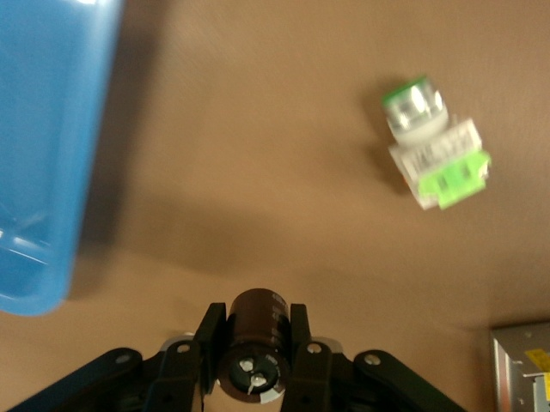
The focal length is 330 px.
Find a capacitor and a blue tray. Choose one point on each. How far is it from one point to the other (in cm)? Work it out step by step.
Capacitor: pixel (253, 368), depth ≈ 12.8 cm
Blue tray: pixel (56, 42), depth ≈ 18.5 cm
Offset in the image plane ≈ 19.3 cm
Depth offset = 18.5 − 12.8 = 5.7 cm
Total distance = √(offset in the image plane² + depth offset²) = √(19.3² + 5.7²) = 20.1 cm
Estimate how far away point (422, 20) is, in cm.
16.6
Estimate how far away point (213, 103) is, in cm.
18.8
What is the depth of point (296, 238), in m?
0.212
